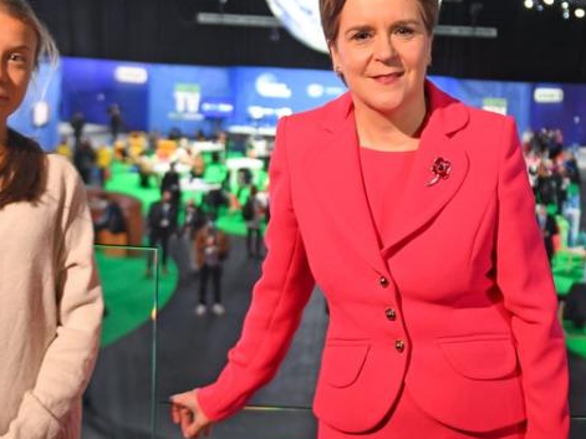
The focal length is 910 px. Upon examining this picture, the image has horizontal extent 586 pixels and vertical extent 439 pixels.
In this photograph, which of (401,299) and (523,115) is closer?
(401,299)

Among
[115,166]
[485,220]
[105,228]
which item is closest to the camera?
[485,220]

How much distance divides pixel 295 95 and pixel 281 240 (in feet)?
60.2

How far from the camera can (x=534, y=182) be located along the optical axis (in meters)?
13.4

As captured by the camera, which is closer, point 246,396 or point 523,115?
point 246,396

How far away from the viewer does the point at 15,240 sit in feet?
5.39

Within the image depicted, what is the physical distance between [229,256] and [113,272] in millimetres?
9449

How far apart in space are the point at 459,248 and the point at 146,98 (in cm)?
1962

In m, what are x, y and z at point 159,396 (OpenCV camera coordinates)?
(-0.40, 0.54, 2.89)

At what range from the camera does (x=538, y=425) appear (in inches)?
58.2

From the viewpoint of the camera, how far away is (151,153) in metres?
18.3

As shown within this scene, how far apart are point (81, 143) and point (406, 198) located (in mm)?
16220

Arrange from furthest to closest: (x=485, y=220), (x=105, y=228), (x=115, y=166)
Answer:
(x=115, y=166) > (x=105, y=228) > (x=485, y=220)

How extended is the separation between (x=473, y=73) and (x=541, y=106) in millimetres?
1767

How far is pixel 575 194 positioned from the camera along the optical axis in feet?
47.2

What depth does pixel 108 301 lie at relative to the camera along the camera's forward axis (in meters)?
3.41

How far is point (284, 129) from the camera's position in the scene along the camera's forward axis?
166 cm

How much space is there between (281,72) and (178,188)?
848 centimetres

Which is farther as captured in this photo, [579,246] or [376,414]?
[579,246]

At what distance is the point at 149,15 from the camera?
67.3ft

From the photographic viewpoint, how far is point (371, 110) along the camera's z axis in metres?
1.55

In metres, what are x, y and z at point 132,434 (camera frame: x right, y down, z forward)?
(-0.66, 0.90, 3.95)

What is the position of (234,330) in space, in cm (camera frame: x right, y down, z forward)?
(-54, 105, 877)
